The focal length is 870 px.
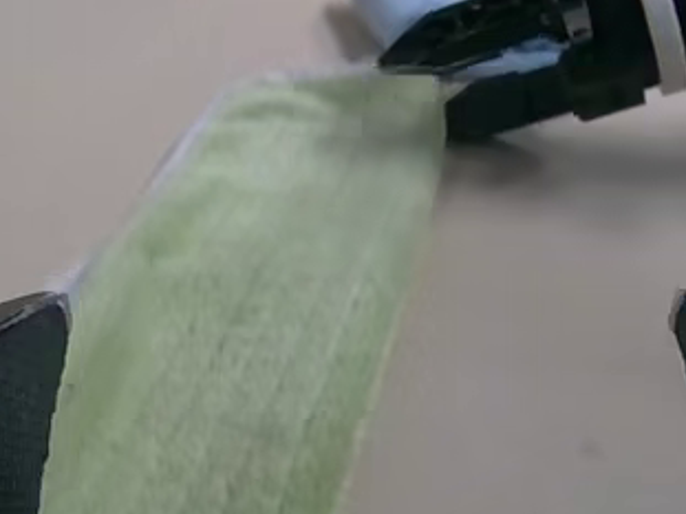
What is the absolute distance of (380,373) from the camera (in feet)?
0.895

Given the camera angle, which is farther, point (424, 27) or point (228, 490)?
point (424, 27)

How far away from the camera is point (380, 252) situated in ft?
1.067

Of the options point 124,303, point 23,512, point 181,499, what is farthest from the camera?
point 124,303

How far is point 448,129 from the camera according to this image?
1.300 feet

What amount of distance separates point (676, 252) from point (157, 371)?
202 millimetres

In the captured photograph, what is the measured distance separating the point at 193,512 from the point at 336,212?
0.502ft

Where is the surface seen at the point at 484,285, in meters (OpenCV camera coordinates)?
(0.050, 0.010, 0.314)

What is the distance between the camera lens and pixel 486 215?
1.160 ft

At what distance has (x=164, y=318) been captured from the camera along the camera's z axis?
28.7 centimetres

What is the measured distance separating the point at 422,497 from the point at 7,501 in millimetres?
168

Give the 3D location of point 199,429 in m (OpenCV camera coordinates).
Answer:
(-0.042, 0.050, 0.249)

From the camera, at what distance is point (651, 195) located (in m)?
0.373

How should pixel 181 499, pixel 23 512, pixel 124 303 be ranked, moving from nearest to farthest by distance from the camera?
pixel 23 512, pixel 181 499, pixel 124 303

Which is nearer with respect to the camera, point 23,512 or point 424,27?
point 23,512

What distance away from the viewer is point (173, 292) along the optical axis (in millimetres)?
300

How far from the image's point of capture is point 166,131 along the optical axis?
0.404 m

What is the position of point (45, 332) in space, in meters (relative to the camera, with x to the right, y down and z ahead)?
(-0.033, 0.008, 0.094)

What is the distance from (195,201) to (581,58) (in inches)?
6.40

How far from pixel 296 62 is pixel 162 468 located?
0.962 ft

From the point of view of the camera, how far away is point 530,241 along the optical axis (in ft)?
1.116

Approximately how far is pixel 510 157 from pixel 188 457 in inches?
8.57

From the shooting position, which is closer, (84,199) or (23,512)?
(23,512)
